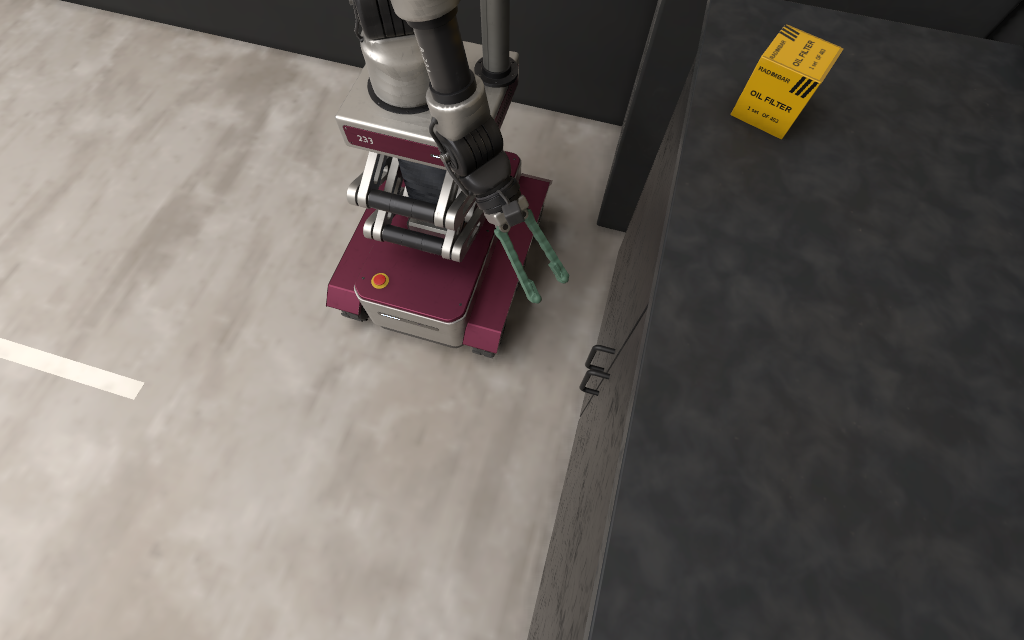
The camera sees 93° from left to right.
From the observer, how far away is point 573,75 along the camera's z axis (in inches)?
70.84

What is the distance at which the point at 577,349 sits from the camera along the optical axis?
1540 millimetres

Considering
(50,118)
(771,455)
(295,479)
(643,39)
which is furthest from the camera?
(50,118)

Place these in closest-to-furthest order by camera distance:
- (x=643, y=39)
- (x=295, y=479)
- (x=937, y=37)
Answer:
(x=937, y=37)
(x=295, y=479)
(x=643, y=39)

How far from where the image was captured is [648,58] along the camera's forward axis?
1.132 m

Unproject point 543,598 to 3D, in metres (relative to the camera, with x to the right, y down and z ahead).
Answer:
(0.070, 0.615, 1.074)

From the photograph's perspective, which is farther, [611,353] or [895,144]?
[611,353]

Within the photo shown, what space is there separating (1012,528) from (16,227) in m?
2.600

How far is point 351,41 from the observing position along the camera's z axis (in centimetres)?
194.8

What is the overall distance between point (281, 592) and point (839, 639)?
49.57 inches

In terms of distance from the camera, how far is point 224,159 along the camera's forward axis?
183.6 cm

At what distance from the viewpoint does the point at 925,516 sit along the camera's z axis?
51.3cm

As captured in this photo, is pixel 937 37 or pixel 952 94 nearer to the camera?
pixel 952 94

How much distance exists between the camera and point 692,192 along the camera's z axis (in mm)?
687

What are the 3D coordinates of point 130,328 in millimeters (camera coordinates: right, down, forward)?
(-1211, 27, 1544)

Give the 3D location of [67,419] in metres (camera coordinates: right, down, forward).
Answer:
(-1.299, 0.291, 1.422)

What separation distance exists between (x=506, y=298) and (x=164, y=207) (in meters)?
1.322

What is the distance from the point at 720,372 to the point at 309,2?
2059 mm

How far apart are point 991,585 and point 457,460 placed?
1.114 m

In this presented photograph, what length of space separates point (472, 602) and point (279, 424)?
0.737m

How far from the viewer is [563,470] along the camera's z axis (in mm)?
1385

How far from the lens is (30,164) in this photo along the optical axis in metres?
1.811

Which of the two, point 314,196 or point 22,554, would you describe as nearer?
point 22,554
